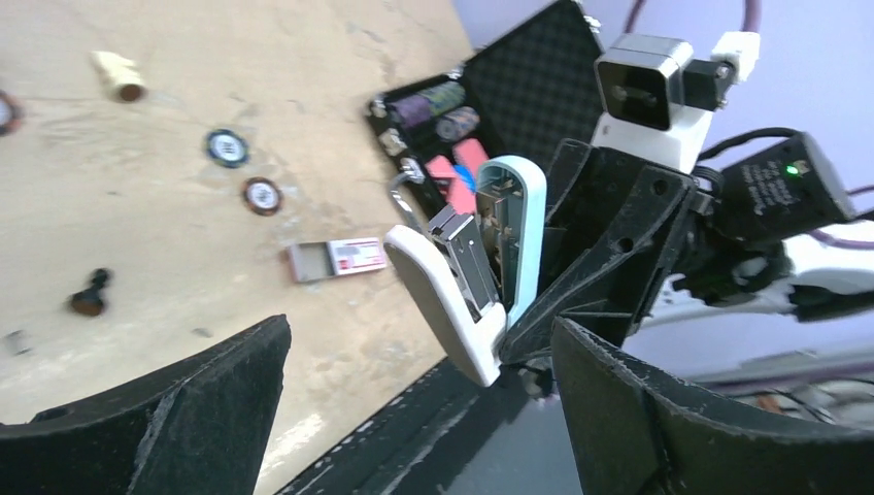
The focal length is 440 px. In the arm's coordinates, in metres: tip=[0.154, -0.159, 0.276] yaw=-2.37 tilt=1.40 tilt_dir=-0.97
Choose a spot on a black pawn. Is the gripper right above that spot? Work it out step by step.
Black pawn: at (86, 301)
Going straight down, the gripper lands at: (169, 410)
Offset right in the picture ≈ -0.072 m
Offset up in the picture ≈ 0.058 m
Picture right, in the arm's axes = (cos(yaw), sin(yaw)) = (cos(-2.37), sin(-2.37)) = (-0.717, -0.697)
Picture up, in the arm's axes = (-sin(yaw), cos(yaw)) = (0.697, -0.717)
Move = offset right * picture right + offset up * picture up = -0.072 * (-0.717, -0.697) + 0.058 * (0.697, -0.717) = (0.092, 0.009) m
New position = tip + move = (0.154, -0.159) + (0.092, 0.009) = (0.246, -0.150) m
Distance to move = sqrt(0.092^2 + 0.009^2) = 0.092 m
Lined up (within 0.02 m)? 0.092 >= 0.02, so no
